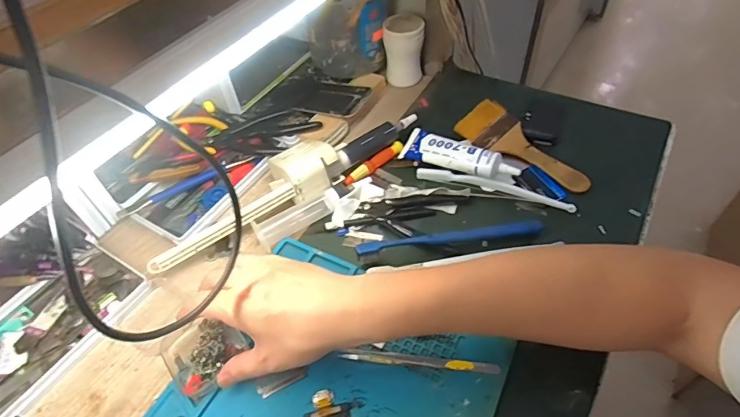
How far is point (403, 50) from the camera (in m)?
0.59
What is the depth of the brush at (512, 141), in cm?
52.0
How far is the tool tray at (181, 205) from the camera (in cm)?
54.6
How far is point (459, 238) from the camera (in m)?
0.44
